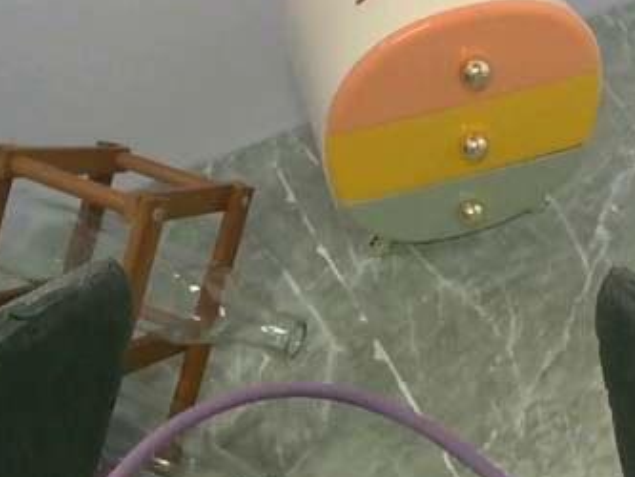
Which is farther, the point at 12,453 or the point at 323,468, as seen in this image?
the point at 323,468

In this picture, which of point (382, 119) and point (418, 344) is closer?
point (382, 119)

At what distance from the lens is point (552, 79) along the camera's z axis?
2.005ft

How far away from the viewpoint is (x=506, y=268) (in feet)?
2.376

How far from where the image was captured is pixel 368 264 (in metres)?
0.746

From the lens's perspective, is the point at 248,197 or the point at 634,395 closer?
the point at 634,395

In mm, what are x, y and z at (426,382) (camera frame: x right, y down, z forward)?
(89, 114, 666)

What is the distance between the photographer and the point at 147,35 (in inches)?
29.07

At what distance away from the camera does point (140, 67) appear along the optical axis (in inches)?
29.89

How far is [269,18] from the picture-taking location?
774mm

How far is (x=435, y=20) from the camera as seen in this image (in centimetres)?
55.6

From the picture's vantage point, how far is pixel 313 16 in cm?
65.2

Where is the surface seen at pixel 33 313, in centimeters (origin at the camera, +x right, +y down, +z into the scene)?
(-3.7, 1.0, 11.3)

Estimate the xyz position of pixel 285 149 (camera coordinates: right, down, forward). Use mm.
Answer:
(-31, -92, 851)

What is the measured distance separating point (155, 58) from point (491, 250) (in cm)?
35.2

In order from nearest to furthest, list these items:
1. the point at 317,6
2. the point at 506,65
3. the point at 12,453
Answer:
the point at 12,453 < the point at 506,65 < the point at 317,6

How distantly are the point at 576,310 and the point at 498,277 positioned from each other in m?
0.073

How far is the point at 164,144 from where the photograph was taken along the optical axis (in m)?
0.831

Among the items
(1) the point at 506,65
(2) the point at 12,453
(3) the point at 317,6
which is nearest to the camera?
(2) the point at 12,453

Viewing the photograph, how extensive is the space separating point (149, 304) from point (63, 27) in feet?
0.947

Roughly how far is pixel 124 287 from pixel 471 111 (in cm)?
50.4

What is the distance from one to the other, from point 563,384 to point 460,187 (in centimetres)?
17.8

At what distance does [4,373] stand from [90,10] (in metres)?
0.656
